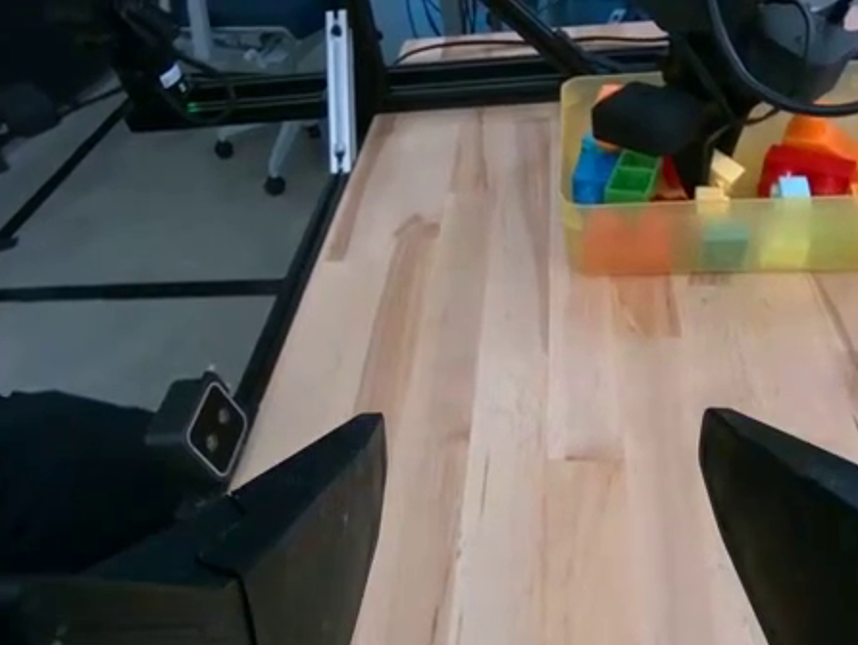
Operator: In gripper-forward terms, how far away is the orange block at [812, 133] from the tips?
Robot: Roughly 38.9 cm.
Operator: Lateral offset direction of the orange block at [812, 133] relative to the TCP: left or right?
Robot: Right.
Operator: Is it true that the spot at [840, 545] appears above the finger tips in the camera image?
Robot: No.
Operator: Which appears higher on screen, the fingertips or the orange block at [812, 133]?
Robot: The orange block at [812, 133].
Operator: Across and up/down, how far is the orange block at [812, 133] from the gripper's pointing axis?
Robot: Right 22.1 cm and up 3.5 cm.
